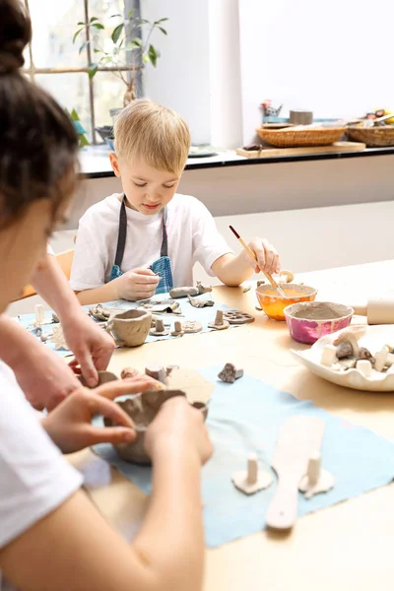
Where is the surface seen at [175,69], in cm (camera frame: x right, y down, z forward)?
(-10, -105, 303)

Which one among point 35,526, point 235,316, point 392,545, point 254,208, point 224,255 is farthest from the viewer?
point 254,208

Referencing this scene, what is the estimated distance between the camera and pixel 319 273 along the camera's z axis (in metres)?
1.73

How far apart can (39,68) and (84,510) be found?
2.87m

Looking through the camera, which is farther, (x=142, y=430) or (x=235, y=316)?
(x=235, y=316)

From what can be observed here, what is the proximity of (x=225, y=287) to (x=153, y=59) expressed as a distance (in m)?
1.60

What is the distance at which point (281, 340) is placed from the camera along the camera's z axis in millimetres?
1252

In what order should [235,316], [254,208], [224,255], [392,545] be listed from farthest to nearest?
[254,208], [224,255], [235,316], [392,545]

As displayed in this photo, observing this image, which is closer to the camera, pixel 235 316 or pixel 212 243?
pixel 235 316

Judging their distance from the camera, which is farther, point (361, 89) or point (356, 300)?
point (361, 89)

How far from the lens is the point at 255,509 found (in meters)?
0.70

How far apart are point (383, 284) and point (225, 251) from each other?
0.46 meters

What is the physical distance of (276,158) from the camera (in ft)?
9.41

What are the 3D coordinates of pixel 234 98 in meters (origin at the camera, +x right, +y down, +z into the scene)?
(0.17, -0.91, 3.00)

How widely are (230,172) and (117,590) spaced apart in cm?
249

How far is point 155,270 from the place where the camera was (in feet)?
6.10

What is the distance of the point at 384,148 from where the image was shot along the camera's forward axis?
3.09 m

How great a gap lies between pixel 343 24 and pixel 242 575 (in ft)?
9.93

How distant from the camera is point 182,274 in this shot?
1995 mm

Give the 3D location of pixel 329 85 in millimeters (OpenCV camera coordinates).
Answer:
(642, -1019, 3170)

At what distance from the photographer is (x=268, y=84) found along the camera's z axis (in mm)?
3037

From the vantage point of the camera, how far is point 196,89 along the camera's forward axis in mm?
2969

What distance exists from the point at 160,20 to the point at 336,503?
265 centimetres
